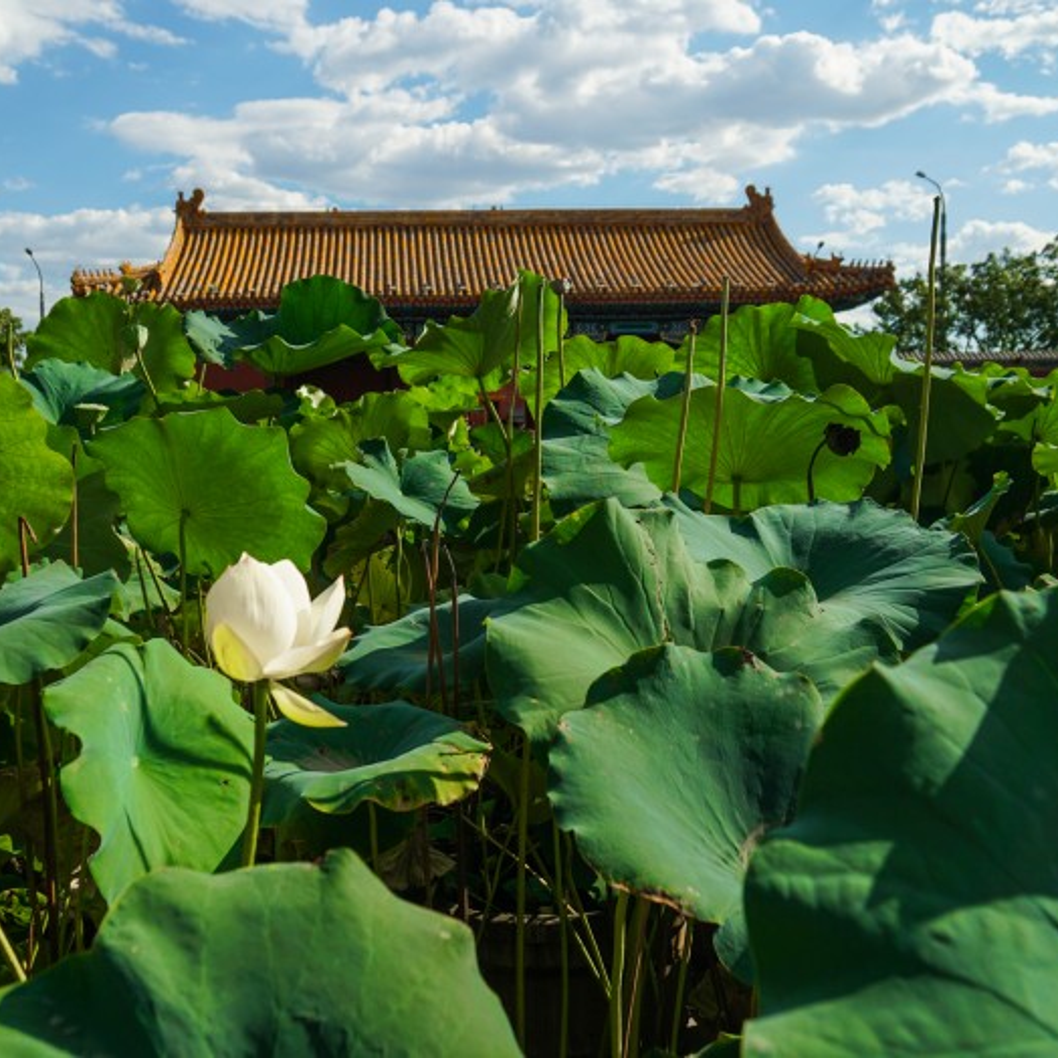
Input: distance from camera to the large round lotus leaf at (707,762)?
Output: In camera coordinates, the large round lotus leaf at (707,762) has a depth of 2.21 m.
